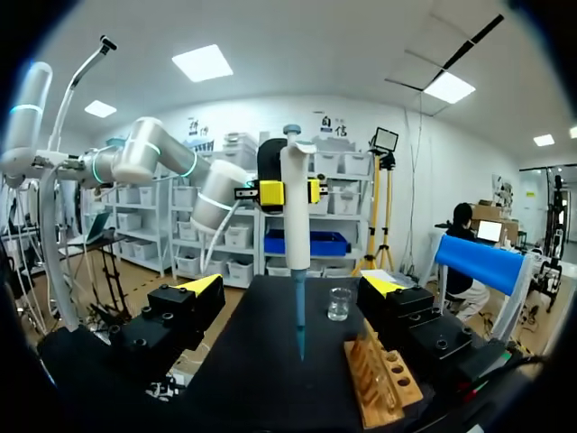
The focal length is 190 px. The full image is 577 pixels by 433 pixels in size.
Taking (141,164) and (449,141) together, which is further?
(449,141)

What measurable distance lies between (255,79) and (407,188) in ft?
8.42

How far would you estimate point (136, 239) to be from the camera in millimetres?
2360

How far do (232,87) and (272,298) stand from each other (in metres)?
2.70

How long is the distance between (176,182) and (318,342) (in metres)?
2.80

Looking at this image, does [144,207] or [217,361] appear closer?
[217,361]

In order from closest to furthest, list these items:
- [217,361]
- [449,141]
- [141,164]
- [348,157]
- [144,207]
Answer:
[217,361] → [141,164] → [348,157] → [144,207] → [449,141]

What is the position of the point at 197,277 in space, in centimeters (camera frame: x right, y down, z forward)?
(-115.9, 81.9, 203.2)

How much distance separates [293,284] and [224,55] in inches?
89.09

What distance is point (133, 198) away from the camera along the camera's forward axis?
221.3cm

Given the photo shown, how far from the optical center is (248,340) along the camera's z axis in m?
0.37

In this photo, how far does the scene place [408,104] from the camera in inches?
84.85

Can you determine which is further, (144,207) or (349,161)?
(144,207)

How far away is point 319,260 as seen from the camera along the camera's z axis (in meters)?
2.26

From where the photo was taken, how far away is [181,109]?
97.71 inches

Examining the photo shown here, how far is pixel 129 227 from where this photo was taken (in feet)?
6.99

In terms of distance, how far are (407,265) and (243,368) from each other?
9.330 feet

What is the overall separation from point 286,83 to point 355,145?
4.153ft

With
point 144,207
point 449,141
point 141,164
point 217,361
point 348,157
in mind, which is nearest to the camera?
point 217,361

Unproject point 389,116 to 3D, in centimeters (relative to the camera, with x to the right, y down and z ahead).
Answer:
(145.2, -139.5, 231.6)

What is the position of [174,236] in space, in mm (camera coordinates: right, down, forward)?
(-1586, 352, 2196)

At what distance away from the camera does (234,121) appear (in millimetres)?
2446

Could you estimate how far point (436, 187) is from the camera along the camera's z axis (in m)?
2.33
